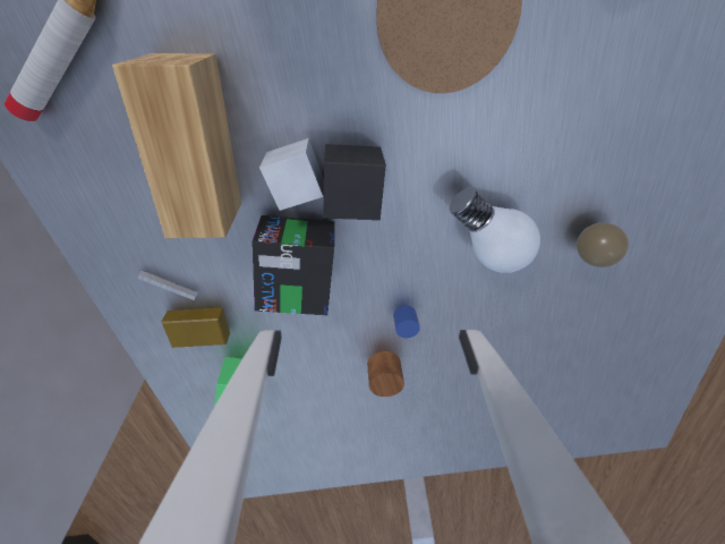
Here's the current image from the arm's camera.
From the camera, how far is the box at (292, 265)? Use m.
0.320 m
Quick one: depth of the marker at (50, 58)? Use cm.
25.5 cm
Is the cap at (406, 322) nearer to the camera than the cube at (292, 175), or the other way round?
the cube
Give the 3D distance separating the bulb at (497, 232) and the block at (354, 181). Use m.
0.121 m
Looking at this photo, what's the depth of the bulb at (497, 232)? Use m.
0.314 m
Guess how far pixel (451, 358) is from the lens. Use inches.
17.9 in
